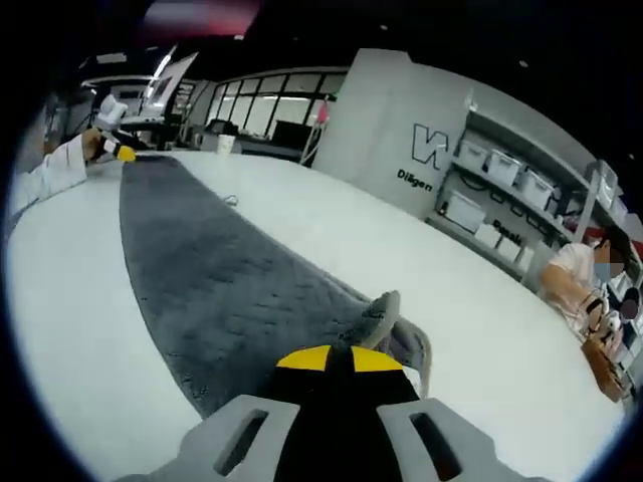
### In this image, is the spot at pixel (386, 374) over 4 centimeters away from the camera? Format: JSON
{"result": true}

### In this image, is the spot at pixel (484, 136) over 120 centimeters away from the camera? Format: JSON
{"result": true}

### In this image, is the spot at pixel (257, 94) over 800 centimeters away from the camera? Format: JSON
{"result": false}

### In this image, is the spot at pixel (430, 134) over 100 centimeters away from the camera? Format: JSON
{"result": true}

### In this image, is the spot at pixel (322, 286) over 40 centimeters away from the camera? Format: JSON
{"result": false}

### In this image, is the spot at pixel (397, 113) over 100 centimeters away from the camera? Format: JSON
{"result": true}

